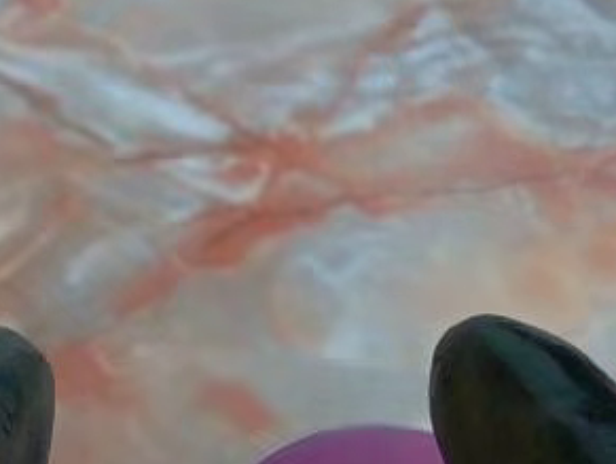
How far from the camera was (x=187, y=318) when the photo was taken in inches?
11.50

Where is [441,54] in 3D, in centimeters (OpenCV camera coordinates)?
(6.5, -8.8, 45.2)

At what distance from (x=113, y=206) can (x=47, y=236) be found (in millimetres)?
30

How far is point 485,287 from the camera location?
1.079ft

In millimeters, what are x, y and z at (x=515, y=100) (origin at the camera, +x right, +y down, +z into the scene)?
(96, -61, 429)

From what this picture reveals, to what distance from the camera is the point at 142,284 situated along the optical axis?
30.1 cm

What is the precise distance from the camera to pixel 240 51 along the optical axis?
1.393 ft

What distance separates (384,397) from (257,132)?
14.5 cm

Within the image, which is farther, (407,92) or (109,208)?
(407,92)

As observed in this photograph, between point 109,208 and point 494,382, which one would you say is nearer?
point 494,382

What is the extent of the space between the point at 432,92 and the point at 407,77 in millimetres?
15

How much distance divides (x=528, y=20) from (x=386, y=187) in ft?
0.591

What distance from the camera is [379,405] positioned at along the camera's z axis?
27.8cm

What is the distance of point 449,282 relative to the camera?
327 mm

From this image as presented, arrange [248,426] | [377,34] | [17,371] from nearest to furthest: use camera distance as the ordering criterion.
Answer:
[17,371], [248,426], [377,34]

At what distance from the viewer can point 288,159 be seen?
36.8 cm

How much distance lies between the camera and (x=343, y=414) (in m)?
0.274

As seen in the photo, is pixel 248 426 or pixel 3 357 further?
pixel 248 426

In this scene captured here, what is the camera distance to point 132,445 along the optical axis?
0.822 feet

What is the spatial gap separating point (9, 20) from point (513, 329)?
37.7 cm

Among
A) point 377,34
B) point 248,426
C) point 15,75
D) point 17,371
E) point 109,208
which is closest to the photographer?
point 17,371

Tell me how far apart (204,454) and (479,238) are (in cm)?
15.1

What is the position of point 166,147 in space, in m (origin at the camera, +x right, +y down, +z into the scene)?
(-0.061, -0.036, 0.361)
